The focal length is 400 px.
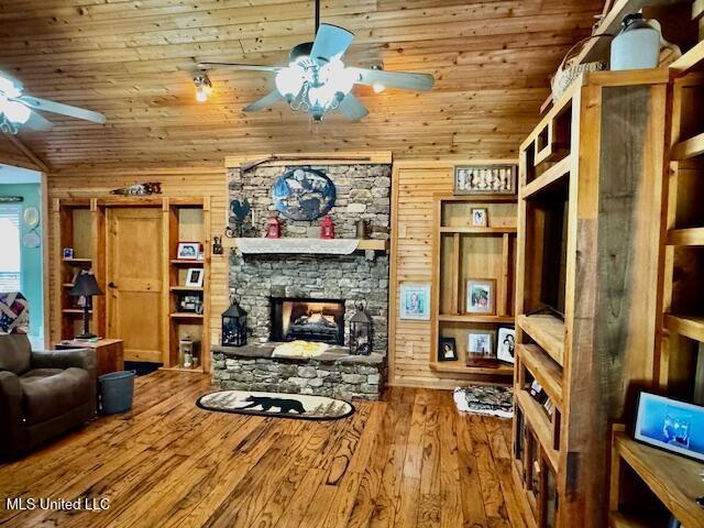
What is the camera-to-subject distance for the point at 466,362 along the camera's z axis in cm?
453

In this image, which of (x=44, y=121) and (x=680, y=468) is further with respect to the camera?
(x=44, y=121)

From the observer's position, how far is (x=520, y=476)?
2627mm

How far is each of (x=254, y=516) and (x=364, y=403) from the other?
1964 mm

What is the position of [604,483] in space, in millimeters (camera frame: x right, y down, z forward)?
(1001, 870, 1585)

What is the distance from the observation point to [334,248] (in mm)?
4504

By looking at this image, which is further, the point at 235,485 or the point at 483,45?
the point at 483,45

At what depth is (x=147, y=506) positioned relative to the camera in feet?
7.98

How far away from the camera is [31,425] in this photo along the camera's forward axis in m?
3.00

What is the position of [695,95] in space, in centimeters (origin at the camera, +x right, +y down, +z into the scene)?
(130, -64, 151)

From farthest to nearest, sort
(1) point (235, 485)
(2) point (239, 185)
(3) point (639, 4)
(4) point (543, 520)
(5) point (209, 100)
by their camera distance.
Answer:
1. (2) point (239, 185)
2. (5) point (209, 100)
3. (1) point (235, 485)
4. (4) point (543, 520)
5. (3) point (639, 4)

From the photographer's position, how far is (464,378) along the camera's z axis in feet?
15.3

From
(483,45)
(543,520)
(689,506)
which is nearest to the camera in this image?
(689,506)

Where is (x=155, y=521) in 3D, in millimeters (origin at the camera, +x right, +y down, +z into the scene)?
(-1125, 1478, 2291)

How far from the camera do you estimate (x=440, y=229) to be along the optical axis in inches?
177

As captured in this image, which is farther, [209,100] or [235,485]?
[209,100]

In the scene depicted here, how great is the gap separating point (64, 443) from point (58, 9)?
3509 millimetres

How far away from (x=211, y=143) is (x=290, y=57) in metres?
2.76

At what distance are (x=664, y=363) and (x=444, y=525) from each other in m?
1.52

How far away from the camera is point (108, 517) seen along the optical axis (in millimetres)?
2330

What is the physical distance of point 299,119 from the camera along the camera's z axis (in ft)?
14.0

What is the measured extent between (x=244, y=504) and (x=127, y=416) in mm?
1959

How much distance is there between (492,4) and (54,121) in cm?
485
